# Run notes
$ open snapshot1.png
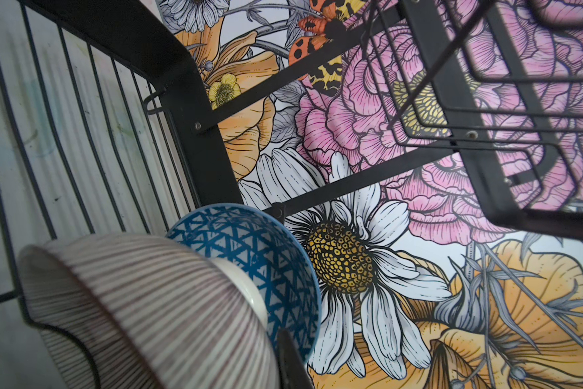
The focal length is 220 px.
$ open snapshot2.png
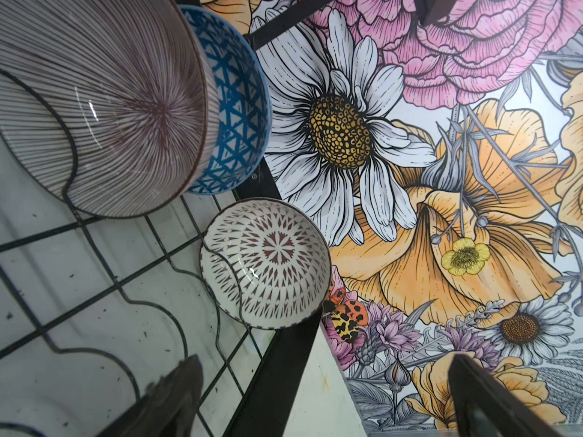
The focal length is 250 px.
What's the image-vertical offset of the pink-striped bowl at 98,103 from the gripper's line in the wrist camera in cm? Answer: 8.0 up
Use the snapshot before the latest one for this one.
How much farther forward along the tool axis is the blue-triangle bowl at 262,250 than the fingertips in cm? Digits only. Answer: 8.8
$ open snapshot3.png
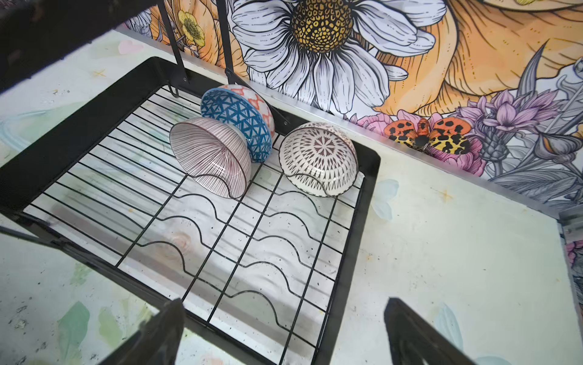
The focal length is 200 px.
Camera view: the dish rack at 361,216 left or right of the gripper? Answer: right
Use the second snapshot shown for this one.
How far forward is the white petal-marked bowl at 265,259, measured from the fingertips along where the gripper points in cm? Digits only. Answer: 15.5
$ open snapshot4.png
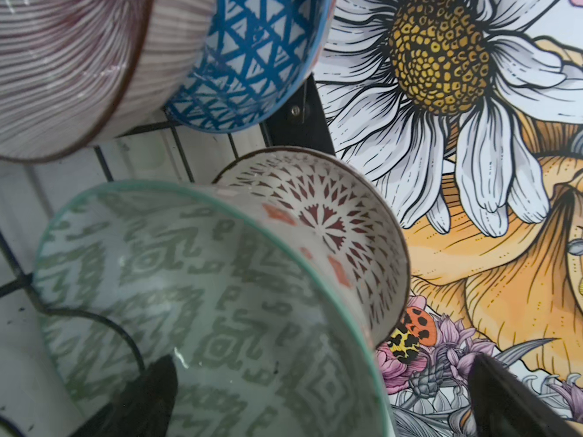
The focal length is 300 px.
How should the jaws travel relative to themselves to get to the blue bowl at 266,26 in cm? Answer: 2.9 left, 9.5 up and 12.1 forward
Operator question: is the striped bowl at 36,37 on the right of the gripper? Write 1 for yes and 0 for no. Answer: 0
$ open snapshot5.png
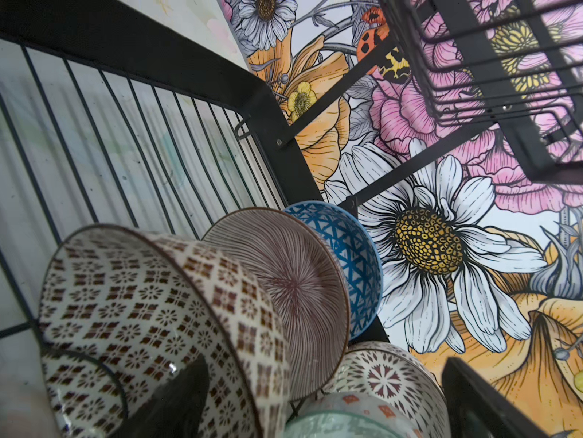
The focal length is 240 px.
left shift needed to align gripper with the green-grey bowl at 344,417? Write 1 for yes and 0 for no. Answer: 0
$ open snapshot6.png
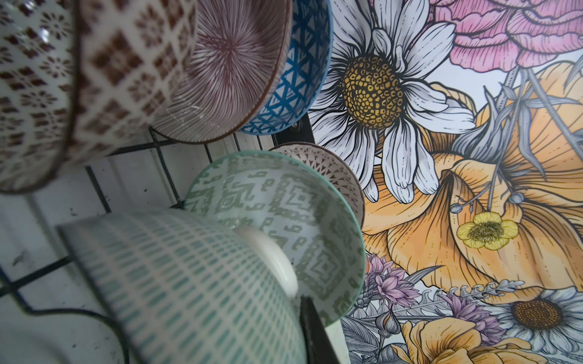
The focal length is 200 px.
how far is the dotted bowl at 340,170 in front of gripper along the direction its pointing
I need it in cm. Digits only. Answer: 9.8
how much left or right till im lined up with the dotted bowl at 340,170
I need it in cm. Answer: 4.8 right
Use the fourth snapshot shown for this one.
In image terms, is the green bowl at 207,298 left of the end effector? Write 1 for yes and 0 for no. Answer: 1
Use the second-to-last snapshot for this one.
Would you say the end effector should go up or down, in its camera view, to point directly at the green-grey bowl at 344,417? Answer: down
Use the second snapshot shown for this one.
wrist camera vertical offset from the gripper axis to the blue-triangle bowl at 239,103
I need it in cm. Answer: 7.7 up
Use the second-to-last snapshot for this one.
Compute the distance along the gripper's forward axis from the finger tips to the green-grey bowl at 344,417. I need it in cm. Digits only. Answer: 2.0
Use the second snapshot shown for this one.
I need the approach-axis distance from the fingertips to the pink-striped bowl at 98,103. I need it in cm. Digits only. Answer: 11.1
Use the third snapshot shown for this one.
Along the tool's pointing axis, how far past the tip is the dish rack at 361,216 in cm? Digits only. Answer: 16.2
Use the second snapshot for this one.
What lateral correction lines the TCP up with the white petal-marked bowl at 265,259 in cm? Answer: 6.0 left
